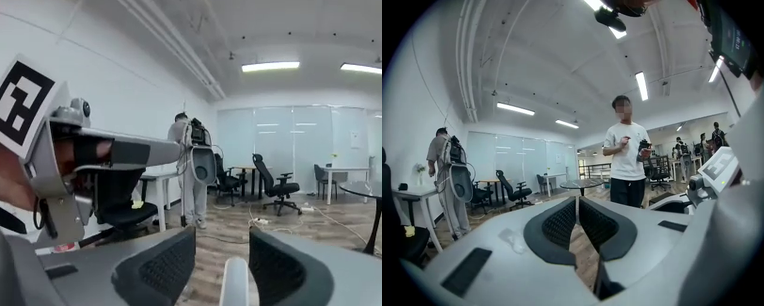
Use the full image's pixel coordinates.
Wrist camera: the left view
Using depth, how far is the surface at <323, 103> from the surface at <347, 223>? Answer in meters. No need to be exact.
3.12 meters.

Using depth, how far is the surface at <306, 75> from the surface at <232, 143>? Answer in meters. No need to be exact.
2.92 meters.

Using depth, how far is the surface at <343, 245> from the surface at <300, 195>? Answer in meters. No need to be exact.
2.16 meters.

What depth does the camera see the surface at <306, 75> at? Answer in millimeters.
2822 millimeters.

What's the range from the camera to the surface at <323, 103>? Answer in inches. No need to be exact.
103 inches.

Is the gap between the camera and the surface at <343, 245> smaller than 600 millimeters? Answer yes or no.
No.

